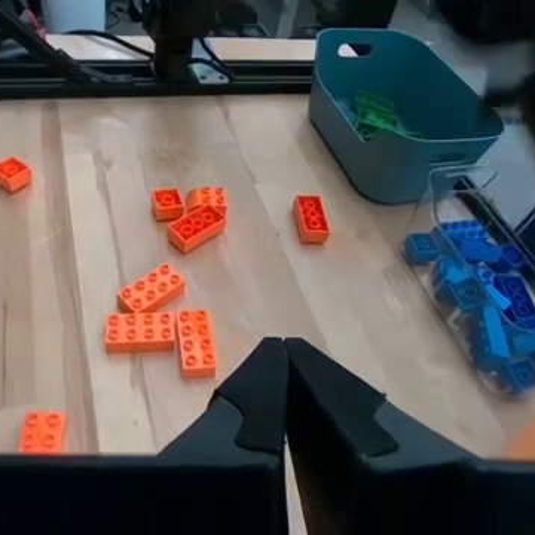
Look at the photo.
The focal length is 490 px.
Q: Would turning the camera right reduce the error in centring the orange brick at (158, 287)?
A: No.
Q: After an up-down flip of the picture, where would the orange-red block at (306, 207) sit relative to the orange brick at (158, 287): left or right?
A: Right.
